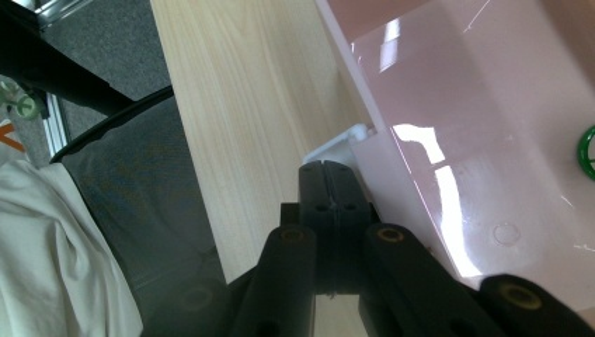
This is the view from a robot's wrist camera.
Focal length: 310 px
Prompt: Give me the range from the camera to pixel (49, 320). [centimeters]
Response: About 25.3 cm.

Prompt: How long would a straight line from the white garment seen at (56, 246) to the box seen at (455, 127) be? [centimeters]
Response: About 35.4 cm.

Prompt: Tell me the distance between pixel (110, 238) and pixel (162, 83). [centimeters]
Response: About 84.9 cm.

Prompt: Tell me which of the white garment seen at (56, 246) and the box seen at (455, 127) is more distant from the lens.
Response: The white garment.

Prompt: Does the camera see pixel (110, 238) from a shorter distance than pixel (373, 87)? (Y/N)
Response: N.

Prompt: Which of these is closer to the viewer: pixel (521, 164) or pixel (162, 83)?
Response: Pixel (521, 164).

